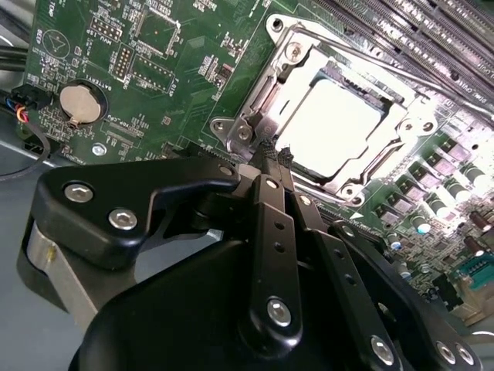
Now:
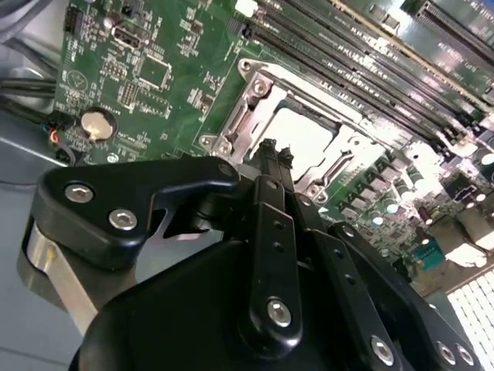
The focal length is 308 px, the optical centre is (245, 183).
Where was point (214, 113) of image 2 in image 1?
[231, 88]
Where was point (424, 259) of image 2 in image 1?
[473, 275]
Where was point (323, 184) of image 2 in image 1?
[361, 182]
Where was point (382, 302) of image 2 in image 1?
on the gripper
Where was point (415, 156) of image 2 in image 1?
[474, 146]
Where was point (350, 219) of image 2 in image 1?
[389, 226]
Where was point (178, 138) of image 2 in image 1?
[184, 123]
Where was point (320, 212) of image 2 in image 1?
[354, 218]
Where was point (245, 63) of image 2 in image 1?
[276, 21]
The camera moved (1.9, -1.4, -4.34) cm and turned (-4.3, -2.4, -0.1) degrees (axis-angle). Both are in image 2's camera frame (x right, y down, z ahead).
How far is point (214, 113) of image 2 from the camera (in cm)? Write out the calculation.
Same point in image 1: (231, 88)
Lens distortion: small
Corrected for the turn = (231, 88) rotated by (4.3, 2.4, 0.1) degrees = (244, 62)
Shift in y = 62 − 113 = -51 px
Pixels from centre = 62 − 183 = -121 px
Depth = (focal length × move down − pixels from centre × move ahead) / shift = (308 × (-1.4) − (-121) × (-4.34)) / (-51) = (-431.2 − 525.14) / (-51) = -956.34 / (-51) = 18.8 cm
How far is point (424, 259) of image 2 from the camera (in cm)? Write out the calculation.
Same point in image 1: (473, 275)
Lens distortion: small
Corrected for the turn = (473, 275) rotated by (4.3, 2.4, 0.1) degrees = (489, 253)
Shift in x = 489 − 424 = 65 px
Pixels from centre = 489 − 245 = 244 px
Depth = (focal length × move right − pixels from centre × move ahead) / shift = (308 × 1.9 − 244 × (-4.34)) / 65 = (585.2 − (-1058.96)) / 65 = 1644.16 / 65 = 25.3 cm
